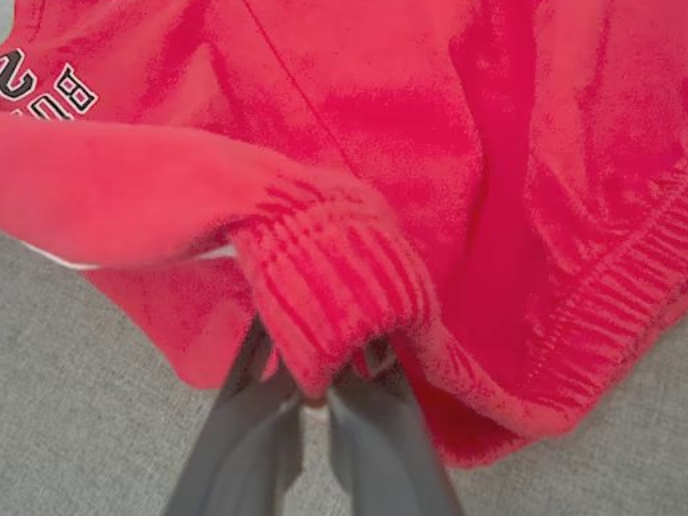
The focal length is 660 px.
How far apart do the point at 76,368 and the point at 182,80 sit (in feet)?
0.329

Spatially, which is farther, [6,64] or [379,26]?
[6,64]

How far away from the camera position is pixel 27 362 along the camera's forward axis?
207mm

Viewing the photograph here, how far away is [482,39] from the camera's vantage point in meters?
0.180

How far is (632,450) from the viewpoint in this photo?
140 millimetres

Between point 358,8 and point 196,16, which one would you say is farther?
point 196,16

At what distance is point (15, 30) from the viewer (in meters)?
0.260

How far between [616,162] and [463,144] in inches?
1.44

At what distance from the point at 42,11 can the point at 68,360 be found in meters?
0.149

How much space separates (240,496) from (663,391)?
0.108 m

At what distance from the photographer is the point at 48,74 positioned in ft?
0.799

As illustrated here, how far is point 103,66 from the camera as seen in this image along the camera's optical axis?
23.5 centimetres

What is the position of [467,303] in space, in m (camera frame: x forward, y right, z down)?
(0.157, 0.029, 0.011)

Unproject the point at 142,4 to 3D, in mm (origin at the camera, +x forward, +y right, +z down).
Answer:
(239, -76, -95)

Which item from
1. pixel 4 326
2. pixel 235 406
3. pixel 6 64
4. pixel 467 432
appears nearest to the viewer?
pixel 235 406

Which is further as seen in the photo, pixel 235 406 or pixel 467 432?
pixel 467 432

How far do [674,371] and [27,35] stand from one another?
0.257 meters

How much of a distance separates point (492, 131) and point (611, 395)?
2.77 inches

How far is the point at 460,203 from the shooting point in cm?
16.0

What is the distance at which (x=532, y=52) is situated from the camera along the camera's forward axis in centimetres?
17.3

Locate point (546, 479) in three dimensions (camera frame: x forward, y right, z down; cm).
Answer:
(14.3, 4.3, 4.7)

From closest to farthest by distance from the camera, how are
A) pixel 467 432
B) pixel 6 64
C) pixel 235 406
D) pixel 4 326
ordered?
1. pixel 235 406
2. pixel 467 432
3. pixel 4 326
4. pixel 6 64

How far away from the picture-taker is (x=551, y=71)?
6.47 inches
